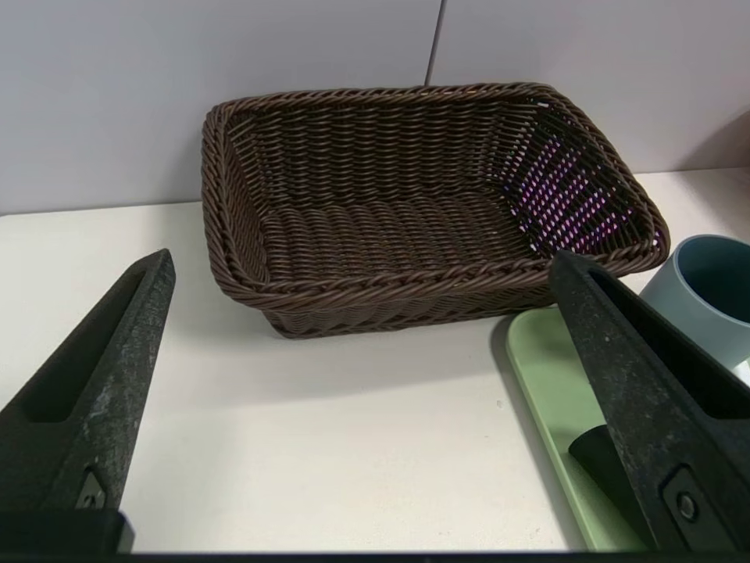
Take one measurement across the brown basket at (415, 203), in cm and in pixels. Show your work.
True size ~ 29.9 cm
Edge pixels: (204, 223), (638, 183)
Apparent size = sqrt((638 - 204)**2 + (223 - 183)**2) = 436 px
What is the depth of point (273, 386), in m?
0.35
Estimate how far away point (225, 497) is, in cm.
30.7
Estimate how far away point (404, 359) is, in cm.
37.1
